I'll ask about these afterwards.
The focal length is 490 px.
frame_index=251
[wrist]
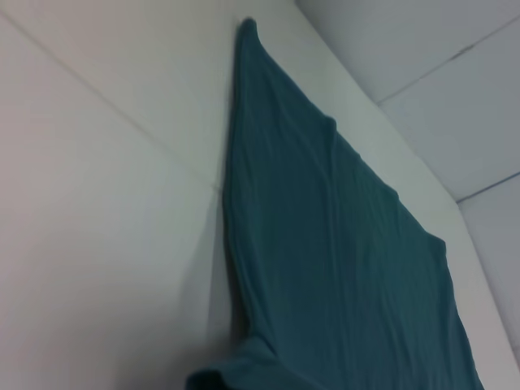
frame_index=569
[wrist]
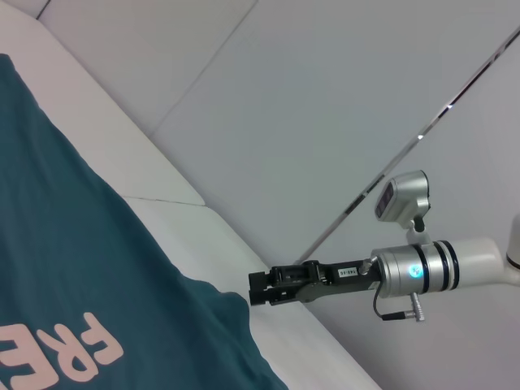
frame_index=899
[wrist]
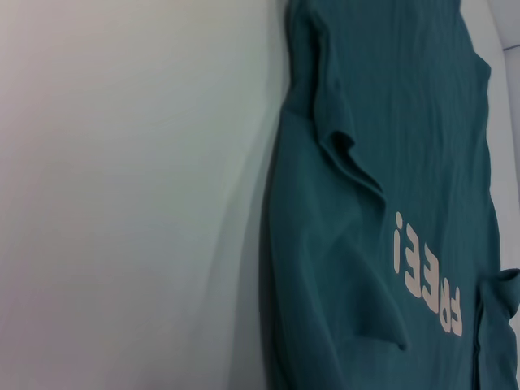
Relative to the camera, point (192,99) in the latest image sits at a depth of 20 cm.
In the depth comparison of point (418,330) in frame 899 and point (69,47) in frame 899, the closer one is point (69,47) in frame 899.
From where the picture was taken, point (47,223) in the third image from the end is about 25 cm away.
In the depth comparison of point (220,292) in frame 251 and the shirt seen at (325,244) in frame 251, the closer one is point (220,292) in frame 251.
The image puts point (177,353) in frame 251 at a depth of 28 cm.
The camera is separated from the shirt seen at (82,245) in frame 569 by 48 cm.
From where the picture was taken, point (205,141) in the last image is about 20 cm away.
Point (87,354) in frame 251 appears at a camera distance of 23 cm.
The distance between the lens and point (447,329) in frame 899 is 43 cm.
